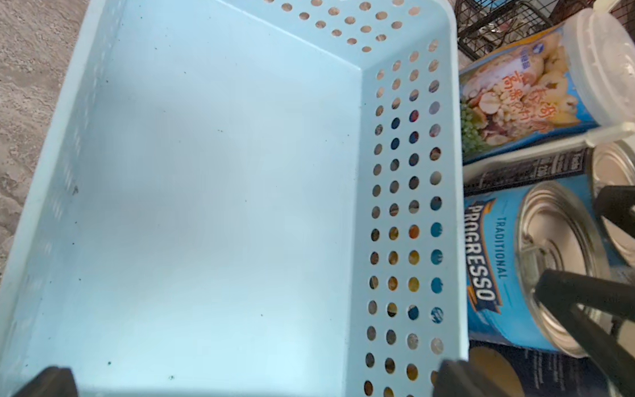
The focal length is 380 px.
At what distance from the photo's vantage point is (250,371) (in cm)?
22.8

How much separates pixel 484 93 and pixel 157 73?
20.7 cm

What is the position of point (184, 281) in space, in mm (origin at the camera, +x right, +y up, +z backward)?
(-76, -44, -212)

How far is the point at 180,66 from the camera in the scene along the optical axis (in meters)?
0.226

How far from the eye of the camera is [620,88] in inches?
8.91

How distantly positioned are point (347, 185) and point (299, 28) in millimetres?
114

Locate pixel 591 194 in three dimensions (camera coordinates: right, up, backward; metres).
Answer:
(0.150, 0.004, -0.242)

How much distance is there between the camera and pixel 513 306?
0.705 ft

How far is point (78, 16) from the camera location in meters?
0.196

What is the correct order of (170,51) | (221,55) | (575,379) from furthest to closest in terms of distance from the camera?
(575,379) > (221,55) > (170,51)

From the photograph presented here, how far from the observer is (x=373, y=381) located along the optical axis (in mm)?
250

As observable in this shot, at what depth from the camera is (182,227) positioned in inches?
8.46

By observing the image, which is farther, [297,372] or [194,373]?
[297,372]

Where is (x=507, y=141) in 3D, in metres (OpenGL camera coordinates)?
(0.118, 0.036, -0.264)

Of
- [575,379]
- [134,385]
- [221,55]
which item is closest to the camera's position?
[134,385]

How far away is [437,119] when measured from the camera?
0.816ft

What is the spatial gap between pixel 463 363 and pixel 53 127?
0.135 m

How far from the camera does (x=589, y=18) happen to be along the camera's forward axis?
22.4 centimetres

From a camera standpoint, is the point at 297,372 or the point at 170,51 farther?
the point at 297,372

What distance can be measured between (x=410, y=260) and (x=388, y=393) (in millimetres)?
73

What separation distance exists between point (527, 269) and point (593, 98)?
9.0cm

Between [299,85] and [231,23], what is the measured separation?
0.210 ft

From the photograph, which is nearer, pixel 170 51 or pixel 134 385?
pixel 134 385
